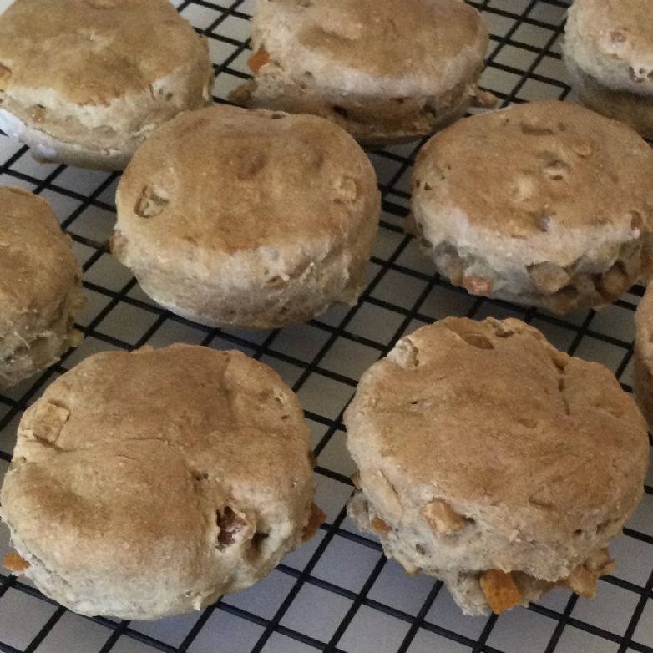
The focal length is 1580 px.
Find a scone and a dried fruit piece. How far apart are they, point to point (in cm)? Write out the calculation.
Scone: pixel (495, 461), depth ≈ 33.2 cm
Dried fruit piece: pixel (589, 574), depth ≈ 34.4 cm
Offset across the image ≈ 3.3 cm
Depth offset = 34.4 - 33.2 = 1.2 cm
Total distance = √(offset across the image² + depth offset²) = √(3.3² + 1.2²) = 3.5 cm
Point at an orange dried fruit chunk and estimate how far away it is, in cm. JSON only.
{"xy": [442, 518], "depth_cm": 32.8}
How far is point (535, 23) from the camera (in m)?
0.50
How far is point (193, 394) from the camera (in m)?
0.34
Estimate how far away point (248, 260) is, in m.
0.37
